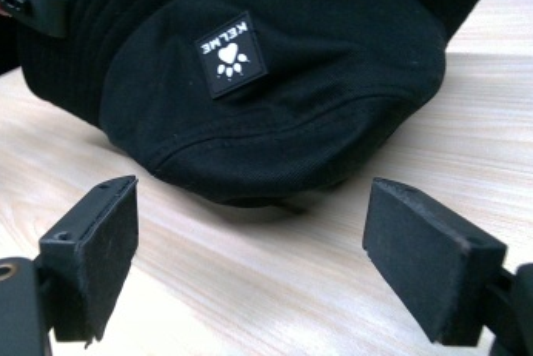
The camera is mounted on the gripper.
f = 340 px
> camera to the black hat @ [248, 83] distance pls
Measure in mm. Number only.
150
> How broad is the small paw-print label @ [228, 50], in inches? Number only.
1.1
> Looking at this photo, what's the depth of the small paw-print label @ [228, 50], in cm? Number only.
15.3
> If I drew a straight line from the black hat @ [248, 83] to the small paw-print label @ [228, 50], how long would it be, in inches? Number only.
0.8
